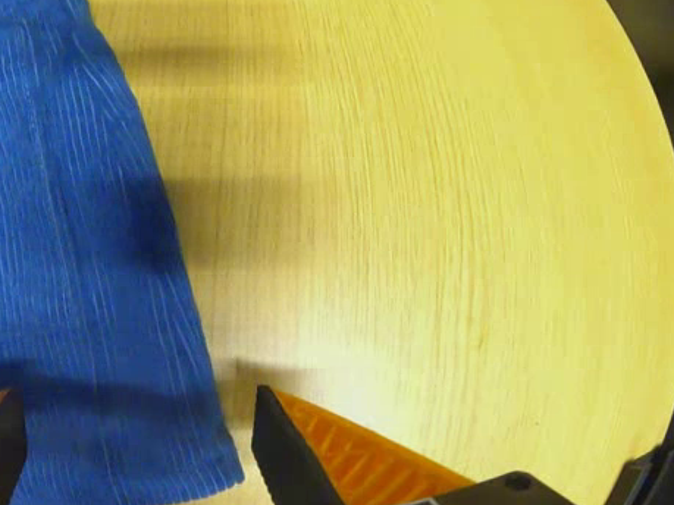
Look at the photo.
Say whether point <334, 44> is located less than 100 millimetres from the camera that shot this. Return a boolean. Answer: False
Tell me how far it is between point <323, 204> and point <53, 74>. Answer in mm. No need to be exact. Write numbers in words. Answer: One hundred twenty-six millimetres.
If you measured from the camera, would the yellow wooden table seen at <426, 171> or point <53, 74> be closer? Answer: Point <53, 74>.
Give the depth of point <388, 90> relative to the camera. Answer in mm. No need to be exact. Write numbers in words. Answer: Two hundred four millimetres.
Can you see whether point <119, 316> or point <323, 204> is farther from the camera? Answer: Point <323, 204>.
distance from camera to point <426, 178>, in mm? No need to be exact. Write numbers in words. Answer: Two hundred millimetres.
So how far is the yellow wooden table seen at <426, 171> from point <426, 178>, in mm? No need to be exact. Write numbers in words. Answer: Four millimetres.
